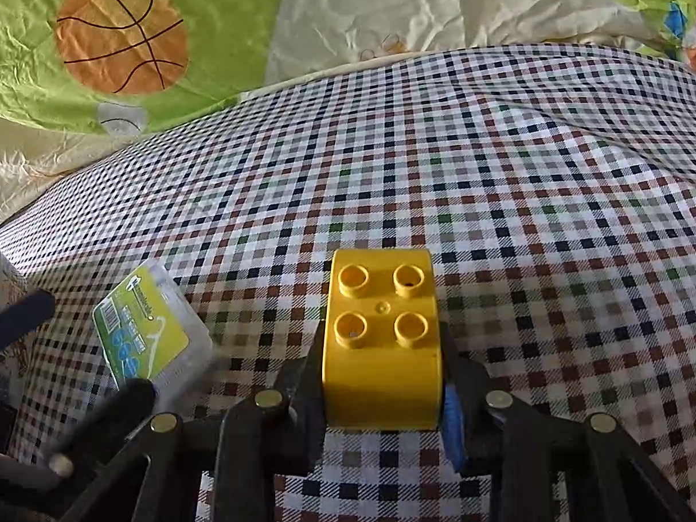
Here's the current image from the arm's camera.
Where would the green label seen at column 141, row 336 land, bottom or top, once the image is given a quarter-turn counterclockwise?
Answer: bottom
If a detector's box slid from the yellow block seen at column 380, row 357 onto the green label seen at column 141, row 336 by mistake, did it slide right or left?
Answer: left
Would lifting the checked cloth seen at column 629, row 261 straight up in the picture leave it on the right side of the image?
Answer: yes
